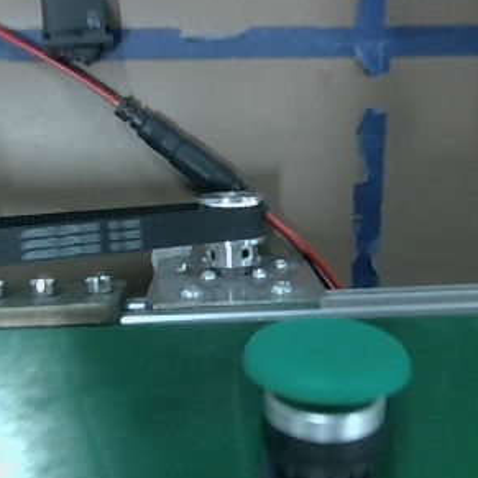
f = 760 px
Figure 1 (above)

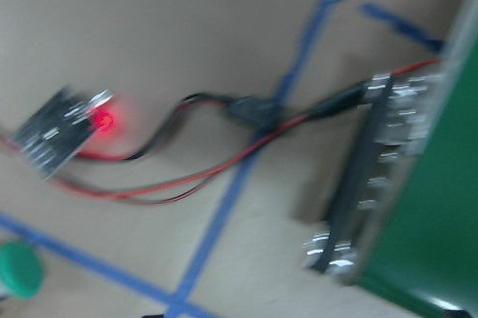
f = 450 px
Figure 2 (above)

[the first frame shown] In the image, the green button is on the right.
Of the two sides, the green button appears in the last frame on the left.
